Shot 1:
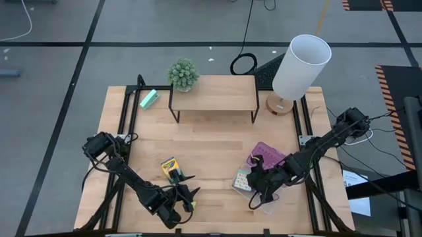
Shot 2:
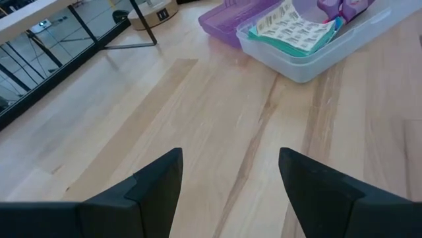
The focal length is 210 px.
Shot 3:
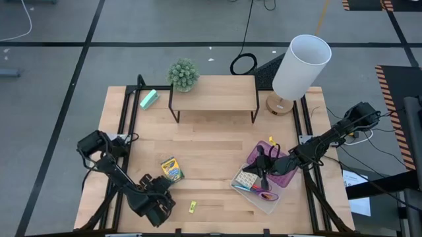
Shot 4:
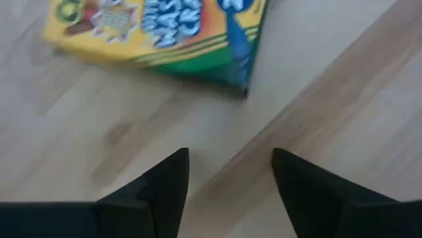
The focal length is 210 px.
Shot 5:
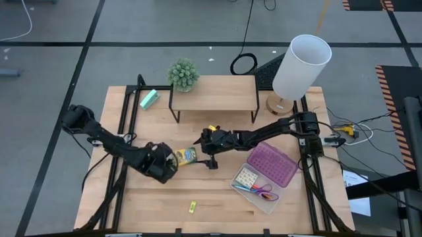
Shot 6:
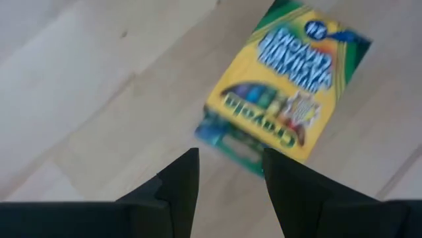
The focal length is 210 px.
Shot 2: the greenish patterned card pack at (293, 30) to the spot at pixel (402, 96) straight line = 131 millimeters
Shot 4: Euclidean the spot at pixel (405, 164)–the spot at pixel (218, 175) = 91 millimeters
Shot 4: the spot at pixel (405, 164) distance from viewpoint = 102 millimeters
